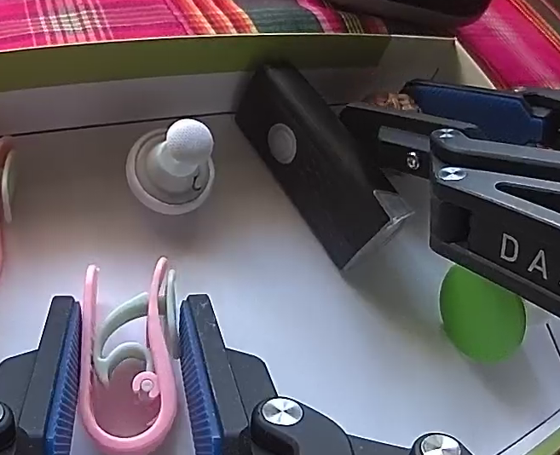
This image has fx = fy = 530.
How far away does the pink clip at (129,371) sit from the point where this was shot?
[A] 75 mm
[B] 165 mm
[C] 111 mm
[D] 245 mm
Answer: [C]
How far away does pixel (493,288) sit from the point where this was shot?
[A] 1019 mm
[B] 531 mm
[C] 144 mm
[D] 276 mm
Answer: [C]
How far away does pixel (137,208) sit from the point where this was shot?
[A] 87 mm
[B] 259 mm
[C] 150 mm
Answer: [C]
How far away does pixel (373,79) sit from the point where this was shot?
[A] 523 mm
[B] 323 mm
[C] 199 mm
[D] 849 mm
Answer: [C]
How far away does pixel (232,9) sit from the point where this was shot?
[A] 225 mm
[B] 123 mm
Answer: [A]
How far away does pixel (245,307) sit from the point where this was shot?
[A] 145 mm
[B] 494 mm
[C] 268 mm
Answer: [A]
